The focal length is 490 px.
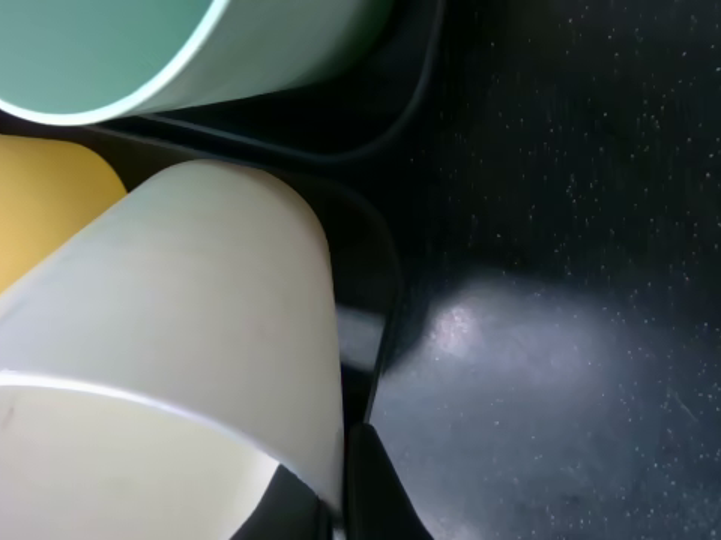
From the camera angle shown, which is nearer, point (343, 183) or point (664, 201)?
point (664, 201)

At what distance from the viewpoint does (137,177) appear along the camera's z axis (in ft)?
0.559

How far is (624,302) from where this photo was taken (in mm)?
137

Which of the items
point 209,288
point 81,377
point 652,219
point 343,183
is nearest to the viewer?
point 81,377

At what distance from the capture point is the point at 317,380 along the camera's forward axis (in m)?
0.088

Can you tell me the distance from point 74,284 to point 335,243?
3.50 inches

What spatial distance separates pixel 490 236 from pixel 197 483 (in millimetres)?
99

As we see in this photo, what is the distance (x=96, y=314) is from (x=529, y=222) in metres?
0.111

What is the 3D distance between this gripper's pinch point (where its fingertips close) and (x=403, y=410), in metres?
0.075

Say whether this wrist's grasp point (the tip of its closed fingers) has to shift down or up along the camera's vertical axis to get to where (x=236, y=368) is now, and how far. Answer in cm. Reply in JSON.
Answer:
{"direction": "up", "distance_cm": 2.1}

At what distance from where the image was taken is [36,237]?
0.132 metres

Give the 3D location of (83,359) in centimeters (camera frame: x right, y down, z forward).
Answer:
(-3.7, 1.2, 6.3)

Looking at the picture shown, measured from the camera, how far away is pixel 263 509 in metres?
0.065

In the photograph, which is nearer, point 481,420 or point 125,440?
point 125,440

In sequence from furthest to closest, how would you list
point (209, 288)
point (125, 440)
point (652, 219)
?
point (652, 219) → point (125, 440) → point (209, 288)

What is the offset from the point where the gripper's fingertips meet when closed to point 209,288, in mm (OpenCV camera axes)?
(-22, -32, -12)

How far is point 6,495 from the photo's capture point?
0.302 feet

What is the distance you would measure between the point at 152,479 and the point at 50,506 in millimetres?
20

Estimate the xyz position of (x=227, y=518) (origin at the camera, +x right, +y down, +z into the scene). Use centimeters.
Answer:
(-2.9, 5.4, 10.5)

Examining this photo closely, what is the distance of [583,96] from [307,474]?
112 millimetres

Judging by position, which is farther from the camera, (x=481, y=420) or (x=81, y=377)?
(x=481, y=420)

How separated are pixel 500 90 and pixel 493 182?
0.94 inches

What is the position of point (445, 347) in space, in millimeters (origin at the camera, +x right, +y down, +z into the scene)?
(27, 24, 157)

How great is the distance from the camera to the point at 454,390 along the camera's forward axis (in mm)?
160

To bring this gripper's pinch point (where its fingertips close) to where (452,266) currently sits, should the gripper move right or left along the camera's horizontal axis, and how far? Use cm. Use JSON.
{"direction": "right", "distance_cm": 3.2}

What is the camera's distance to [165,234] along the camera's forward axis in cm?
9.5

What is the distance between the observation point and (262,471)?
10.5cm
